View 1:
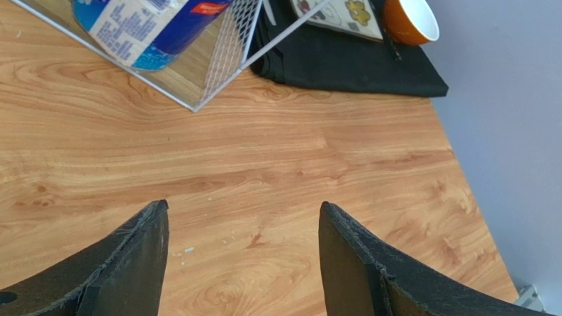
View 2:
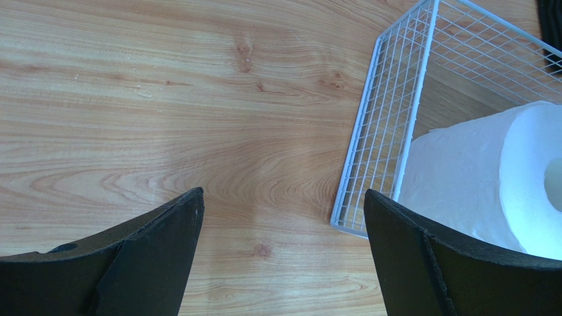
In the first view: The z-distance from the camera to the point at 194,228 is 38.9 centimeters.
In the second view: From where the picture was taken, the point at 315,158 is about 26.2 centimeters away.
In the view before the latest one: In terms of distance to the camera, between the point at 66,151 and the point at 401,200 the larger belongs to the point at 401,200.
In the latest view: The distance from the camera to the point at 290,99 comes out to 26.0 centimeters.
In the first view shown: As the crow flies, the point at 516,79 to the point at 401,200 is 34.3 centimeters.
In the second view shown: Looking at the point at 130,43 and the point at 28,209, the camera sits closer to the point at 28,209.
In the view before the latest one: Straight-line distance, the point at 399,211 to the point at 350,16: 30.6 centimeters.
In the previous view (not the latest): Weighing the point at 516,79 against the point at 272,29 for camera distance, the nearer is the point at 272,29.
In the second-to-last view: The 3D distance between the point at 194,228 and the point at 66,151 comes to 12.1 centimeters.
